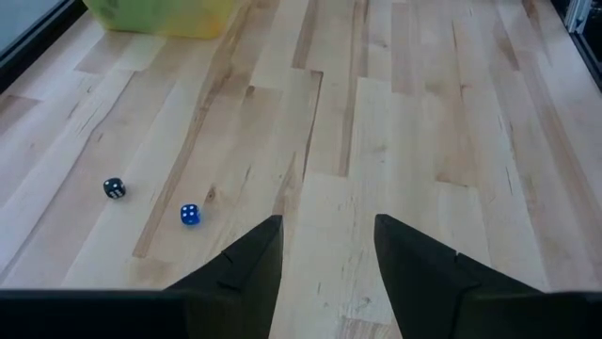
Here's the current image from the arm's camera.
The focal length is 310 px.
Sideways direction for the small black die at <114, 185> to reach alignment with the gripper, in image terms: right.
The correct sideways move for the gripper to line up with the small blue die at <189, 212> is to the left.
